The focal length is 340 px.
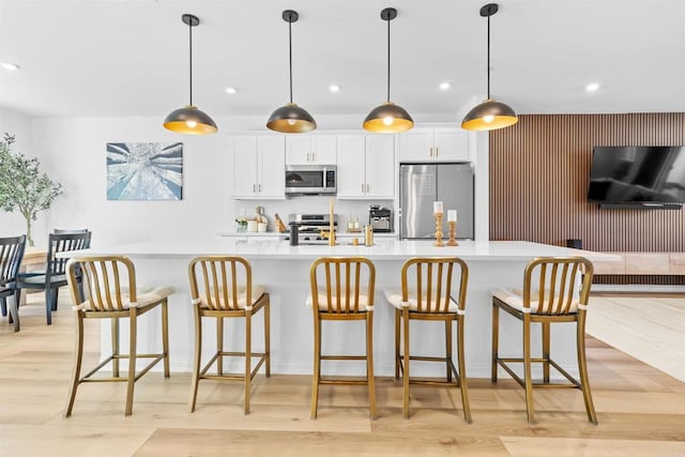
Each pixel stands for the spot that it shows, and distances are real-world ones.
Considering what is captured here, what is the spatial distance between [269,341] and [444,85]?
3.34m

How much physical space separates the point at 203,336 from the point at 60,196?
176 inches

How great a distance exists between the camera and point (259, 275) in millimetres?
2432

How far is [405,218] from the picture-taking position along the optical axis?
4.48 m

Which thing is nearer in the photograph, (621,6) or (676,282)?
(621,6)

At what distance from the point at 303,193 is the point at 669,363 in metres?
4.06

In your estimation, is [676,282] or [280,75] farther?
[676,282]

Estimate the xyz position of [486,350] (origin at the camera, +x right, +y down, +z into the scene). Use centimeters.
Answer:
(102, 87, 240)

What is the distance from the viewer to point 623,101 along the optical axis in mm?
4449

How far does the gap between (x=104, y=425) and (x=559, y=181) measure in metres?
5.78

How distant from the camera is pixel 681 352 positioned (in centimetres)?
282

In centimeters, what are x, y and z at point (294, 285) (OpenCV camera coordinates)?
(-34, 41, 243)

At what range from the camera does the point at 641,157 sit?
479cm

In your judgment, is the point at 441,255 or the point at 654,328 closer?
the point at 441,255

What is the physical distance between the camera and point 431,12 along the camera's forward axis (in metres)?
2.54

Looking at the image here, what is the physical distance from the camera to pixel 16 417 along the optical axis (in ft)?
6.28

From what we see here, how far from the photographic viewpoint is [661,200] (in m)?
4.82

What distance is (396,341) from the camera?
2.24 metres

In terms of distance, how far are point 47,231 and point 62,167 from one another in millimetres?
1017

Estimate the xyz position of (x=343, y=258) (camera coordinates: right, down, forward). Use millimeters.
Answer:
(3, 158, 1780)

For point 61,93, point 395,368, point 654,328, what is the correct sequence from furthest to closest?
point 61,93, point 654,328, point 395,368

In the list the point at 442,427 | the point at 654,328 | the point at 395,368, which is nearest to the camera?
the point at 442,427

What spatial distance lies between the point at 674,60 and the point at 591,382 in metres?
3.30
